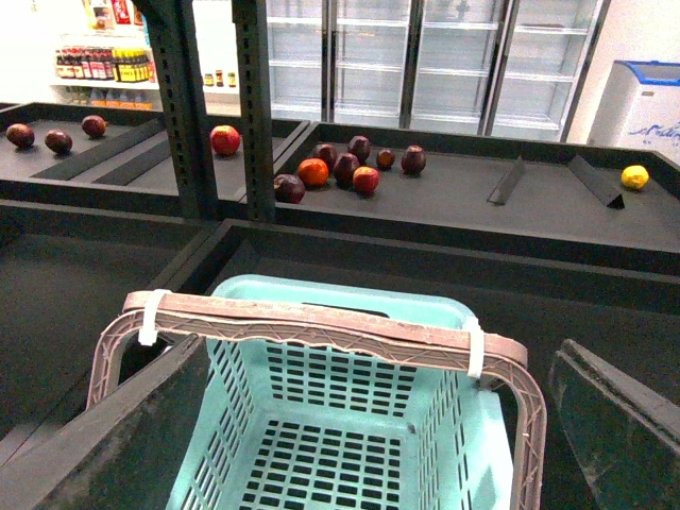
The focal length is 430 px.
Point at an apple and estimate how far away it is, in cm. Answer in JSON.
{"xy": [367, 177], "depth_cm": 121.6}
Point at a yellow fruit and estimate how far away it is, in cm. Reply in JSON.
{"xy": [633, 177], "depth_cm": 131.3}
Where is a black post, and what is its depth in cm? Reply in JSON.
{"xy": [258, 58], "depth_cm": 71.9}
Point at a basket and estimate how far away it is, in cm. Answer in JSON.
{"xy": [312, 424], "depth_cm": 55.7}
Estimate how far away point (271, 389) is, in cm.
56.5
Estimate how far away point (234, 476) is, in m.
0.485
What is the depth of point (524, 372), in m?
0.252
